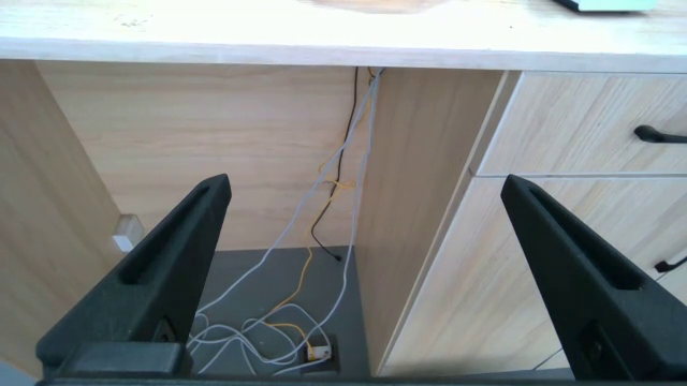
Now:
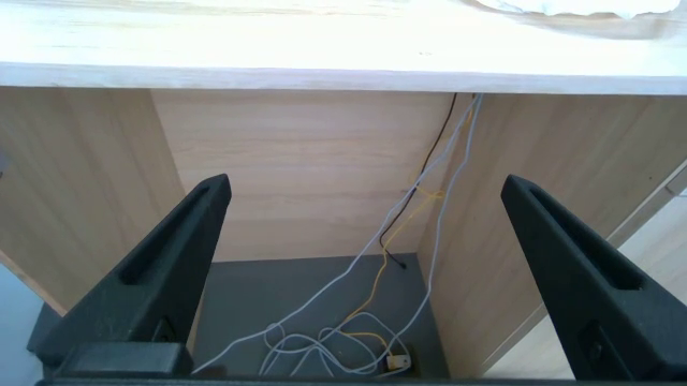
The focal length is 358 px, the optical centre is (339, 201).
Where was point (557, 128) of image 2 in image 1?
[416, 112]
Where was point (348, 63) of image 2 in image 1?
[38, 33]
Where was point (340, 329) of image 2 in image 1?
[265, 320]
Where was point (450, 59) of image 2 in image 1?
[160, 30]
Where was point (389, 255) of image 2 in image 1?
[321, 248]
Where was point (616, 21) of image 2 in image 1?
out of view
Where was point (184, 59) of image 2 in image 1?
out of view
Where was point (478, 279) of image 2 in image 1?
[382, 269]
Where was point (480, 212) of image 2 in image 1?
[381, 202]
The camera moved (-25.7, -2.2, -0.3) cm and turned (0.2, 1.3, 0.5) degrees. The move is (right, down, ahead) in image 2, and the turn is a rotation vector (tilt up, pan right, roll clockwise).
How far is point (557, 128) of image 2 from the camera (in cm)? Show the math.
Same point in image 1: (416, 112)
Lens distortion: small
Without the rotation = (416, 112) rotated by (-0.2, -1.3, -0.5) degrees = (407, 113)
Shift in x = 407 - 557 = -150 px
Pixels from centre = 407 - 339 = 68 px
Depth = (focal length * move right - pixels from centre * move ahead) / shift = (358 * (-25.7) - 68 * (-0.3)) / (-150) = (-9200.6 - (-20.4)) / (-150) = -9180.2 / (-150) = 61.2 cm
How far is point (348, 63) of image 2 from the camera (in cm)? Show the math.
Same point in image 1: (38, 33)
Lens distortion: small
Without the rotation = (38, 33) rotated by (-0.2, -1.3, -0.5) degrees = (23, 34)
Shift in x = 23 - 348 = -325 px
Pixels from centre = 23 - 339 = -316 px
Depth = (focal length * move right - pixels from centre * move ahead) / shift = (358 * (-25.7) - (-316) * (-0.3)) / (-325) = (-9200.6 - 94.8) / (-325) = -9295.4 / (-325) = 28.6 cm
